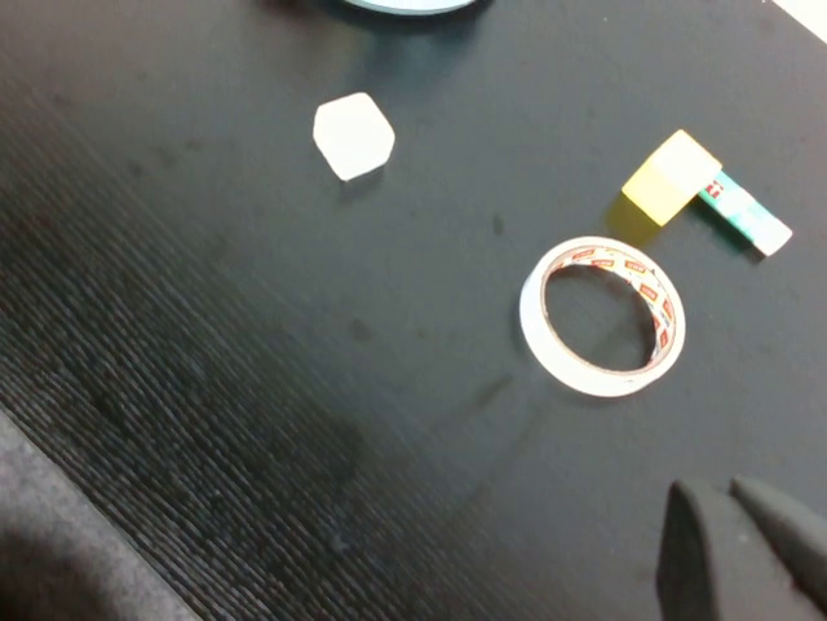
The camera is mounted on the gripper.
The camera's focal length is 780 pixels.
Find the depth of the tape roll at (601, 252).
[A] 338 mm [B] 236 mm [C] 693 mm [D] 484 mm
[D]
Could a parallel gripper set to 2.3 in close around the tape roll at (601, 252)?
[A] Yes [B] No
[B]
